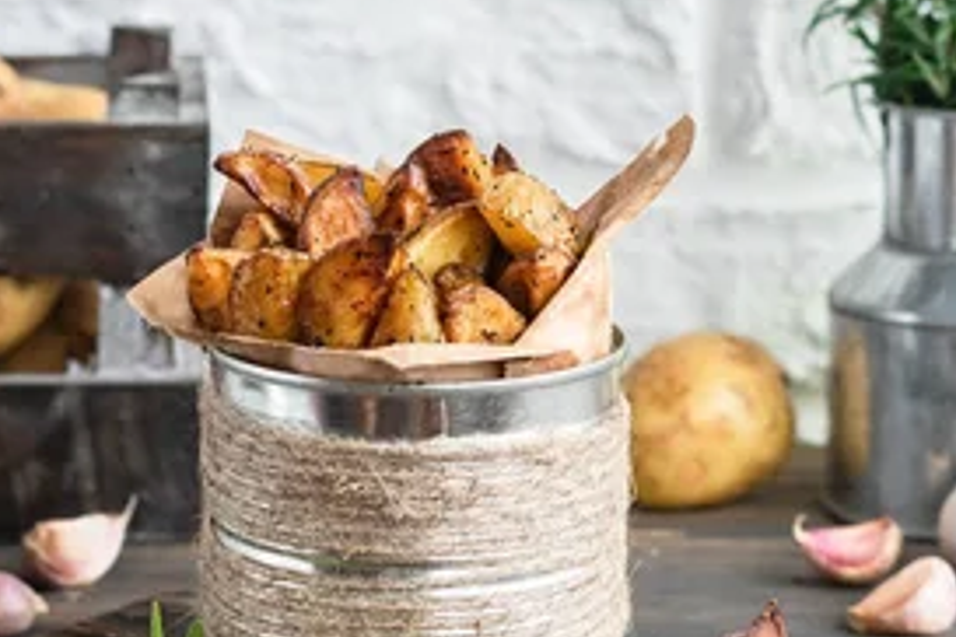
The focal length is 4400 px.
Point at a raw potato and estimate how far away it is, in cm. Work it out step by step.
Location: (705, 421)
Edge pixels: (663, 509), (744, 337)
Apparent span = √((744 - 663)² + (509 - 337)²) = 190 px
Physical span ≈ 5.4 cm
Depth = focal length × physical span / apparent span = 4400 × 5.4 / 190 = 125.1 cm
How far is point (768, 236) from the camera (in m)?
1.330
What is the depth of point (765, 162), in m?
1.328
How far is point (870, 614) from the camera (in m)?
1.133
